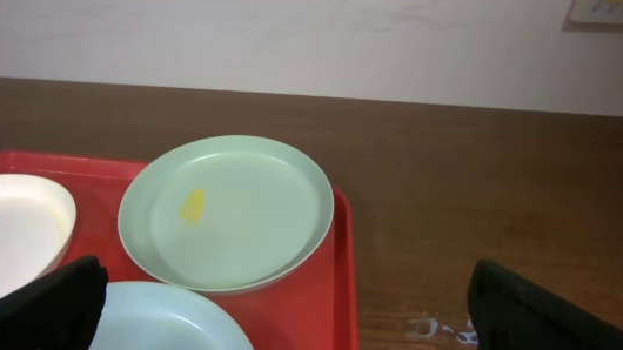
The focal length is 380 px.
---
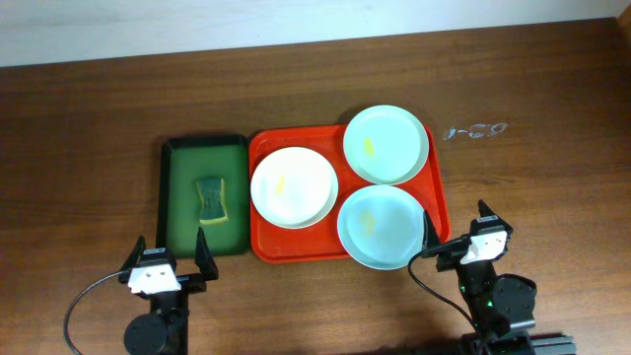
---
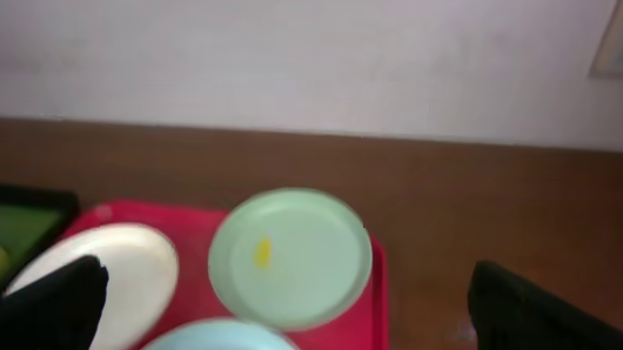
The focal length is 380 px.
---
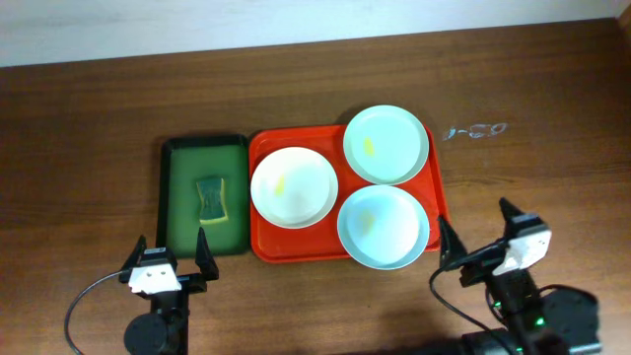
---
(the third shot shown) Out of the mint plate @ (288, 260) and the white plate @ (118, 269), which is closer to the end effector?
the mint plate
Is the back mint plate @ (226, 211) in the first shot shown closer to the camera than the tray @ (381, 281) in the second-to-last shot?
yes
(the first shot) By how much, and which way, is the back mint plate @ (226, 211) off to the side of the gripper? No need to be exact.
left: 6 cm
